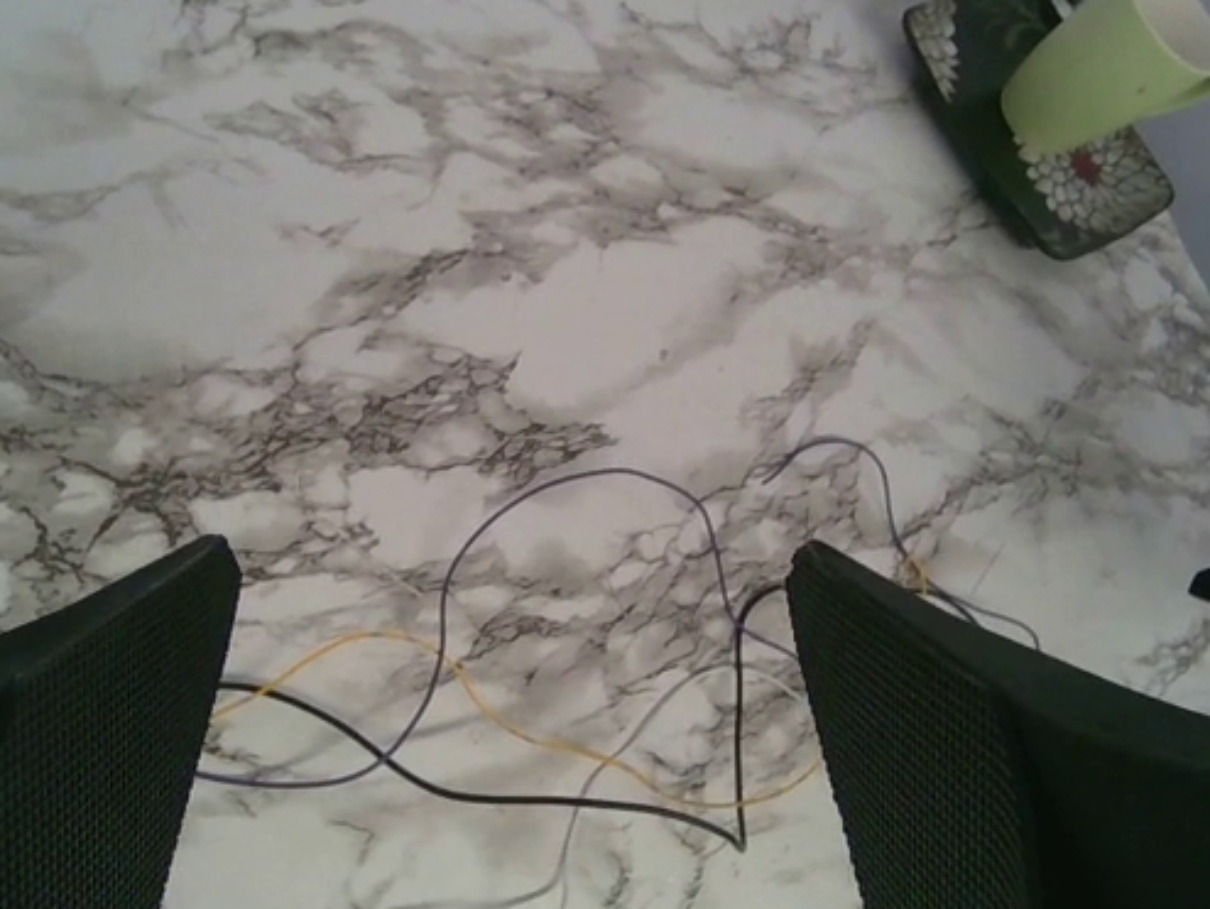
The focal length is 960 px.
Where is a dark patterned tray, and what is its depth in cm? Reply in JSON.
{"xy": [1076, 202], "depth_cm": 65.2}
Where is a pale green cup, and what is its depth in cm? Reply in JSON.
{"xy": [1137, 55], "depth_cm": 56.2}
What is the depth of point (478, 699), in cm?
36.2
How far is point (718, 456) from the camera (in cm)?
45.1
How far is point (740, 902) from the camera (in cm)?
37.9
